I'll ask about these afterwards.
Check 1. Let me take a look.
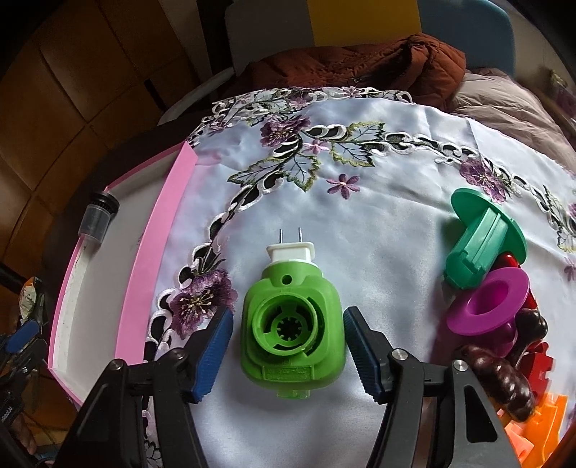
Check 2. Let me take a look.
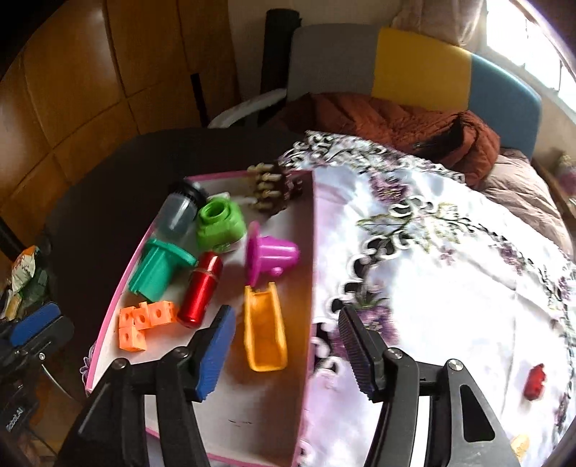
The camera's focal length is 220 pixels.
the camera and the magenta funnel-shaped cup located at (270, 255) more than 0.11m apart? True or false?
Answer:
True.
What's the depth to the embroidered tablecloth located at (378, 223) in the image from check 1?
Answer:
0.148m.
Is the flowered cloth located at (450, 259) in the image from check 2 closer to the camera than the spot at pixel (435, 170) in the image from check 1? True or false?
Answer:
False.
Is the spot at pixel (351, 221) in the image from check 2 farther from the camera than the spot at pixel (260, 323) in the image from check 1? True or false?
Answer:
True.
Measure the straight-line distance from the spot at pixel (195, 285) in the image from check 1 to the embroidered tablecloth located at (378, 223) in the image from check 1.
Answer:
0.141m.
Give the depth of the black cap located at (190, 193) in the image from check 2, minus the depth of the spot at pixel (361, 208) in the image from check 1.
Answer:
0.078m.
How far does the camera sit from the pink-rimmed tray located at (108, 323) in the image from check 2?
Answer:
0.154m.
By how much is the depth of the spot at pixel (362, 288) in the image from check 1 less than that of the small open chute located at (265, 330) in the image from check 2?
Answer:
0.026m.
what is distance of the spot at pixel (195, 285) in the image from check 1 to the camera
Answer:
0.154m.
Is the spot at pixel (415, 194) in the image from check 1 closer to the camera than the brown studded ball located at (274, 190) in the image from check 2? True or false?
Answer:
True.
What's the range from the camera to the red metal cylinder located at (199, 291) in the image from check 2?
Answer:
0.178m.
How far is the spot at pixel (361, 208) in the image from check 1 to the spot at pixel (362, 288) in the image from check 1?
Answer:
0.062m.
